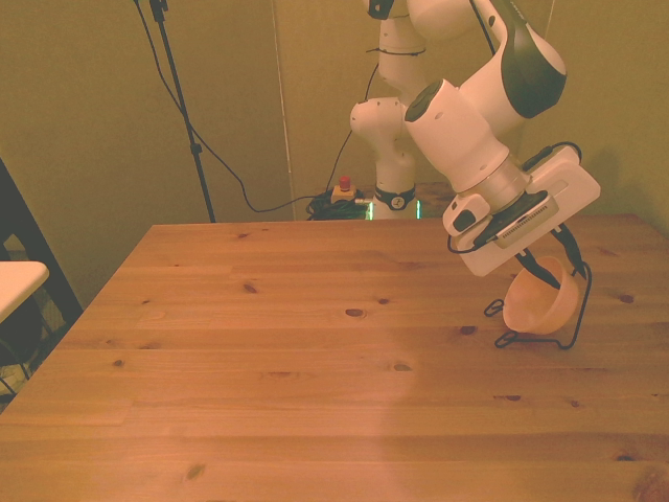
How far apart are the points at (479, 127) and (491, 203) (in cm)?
9.9
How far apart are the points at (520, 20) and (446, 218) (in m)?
0.27
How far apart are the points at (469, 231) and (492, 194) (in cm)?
6.3
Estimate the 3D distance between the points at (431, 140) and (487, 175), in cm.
8.5
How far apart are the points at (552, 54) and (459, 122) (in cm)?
14.0
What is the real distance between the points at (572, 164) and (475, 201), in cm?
12.8
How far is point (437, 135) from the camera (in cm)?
52.3
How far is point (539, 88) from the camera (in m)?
0.51
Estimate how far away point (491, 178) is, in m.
0.53
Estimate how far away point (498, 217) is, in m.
0.56
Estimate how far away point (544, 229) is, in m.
0.57
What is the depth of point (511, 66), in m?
0.52
